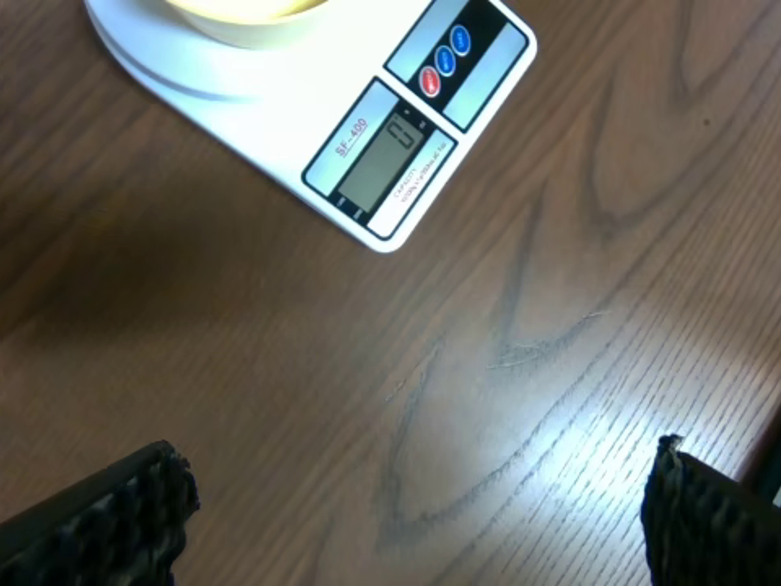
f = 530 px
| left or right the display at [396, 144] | Left. |
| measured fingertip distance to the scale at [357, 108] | 8.7 in. |
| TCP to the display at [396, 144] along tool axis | 8.3 in. |
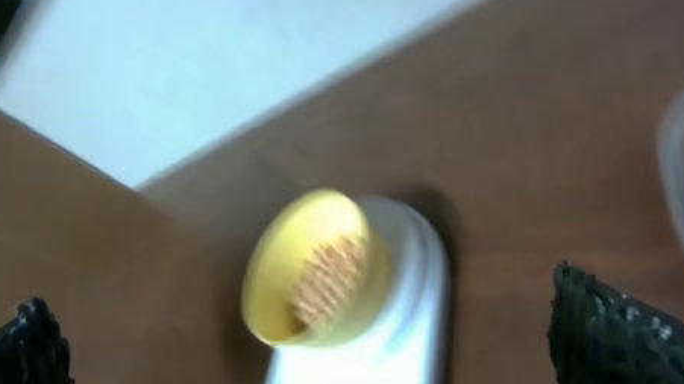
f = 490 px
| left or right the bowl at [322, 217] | Right. |
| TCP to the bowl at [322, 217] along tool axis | 10.5 in. |
